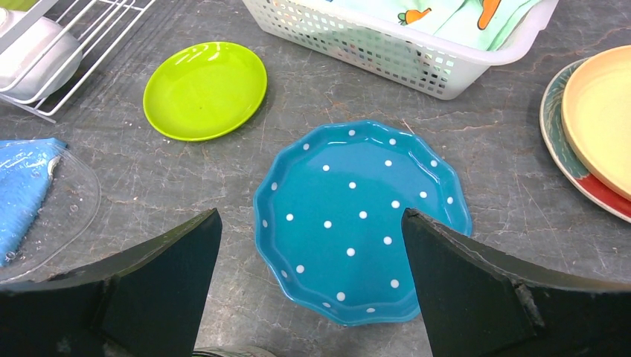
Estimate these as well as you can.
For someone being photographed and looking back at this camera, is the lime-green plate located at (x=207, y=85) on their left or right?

right

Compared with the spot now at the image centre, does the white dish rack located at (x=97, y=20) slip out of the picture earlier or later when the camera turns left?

later

